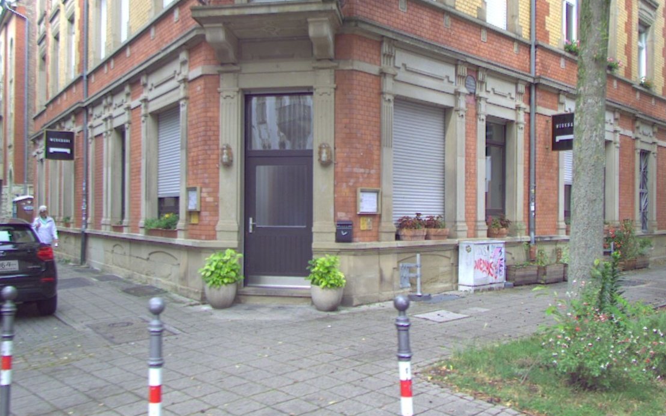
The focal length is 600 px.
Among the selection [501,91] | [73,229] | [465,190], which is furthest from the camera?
[73,229]

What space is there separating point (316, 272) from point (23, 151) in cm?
2502

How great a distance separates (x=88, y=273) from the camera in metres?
14.0

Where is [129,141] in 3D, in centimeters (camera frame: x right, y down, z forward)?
(-447, -141, 1293)

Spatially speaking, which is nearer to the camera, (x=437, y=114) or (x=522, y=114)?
(x=437, y=114)

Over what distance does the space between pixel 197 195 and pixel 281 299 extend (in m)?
2.14

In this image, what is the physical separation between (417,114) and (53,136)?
34.7 ft

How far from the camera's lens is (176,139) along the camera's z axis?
11.1 m

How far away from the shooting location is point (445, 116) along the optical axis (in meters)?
11.5

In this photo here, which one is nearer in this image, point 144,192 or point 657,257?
point 144,192

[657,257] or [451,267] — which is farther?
[657,257]

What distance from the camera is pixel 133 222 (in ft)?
41.7

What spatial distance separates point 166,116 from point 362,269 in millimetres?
5146

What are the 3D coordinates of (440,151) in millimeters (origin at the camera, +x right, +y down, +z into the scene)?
(2024, -1033, 11459)

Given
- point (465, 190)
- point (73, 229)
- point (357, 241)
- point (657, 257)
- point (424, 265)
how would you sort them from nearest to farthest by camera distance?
point (357, 241), point (424, 265), point (465, 190), point (73, 229), point (657, 257)

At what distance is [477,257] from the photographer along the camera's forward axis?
11133mm

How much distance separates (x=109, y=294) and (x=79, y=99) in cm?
777

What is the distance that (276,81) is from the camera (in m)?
9.56

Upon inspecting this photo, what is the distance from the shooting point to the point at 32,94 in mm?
23459

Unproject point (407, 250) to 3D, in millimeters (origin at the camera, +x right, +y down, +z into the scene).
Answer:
(1270, 695, 10325)

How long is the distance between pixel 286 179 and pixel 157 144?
4.13 meters

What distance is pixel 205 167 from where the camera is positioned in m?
9.71

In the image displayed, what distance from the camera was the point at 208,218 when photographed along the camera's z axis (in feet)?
31.9
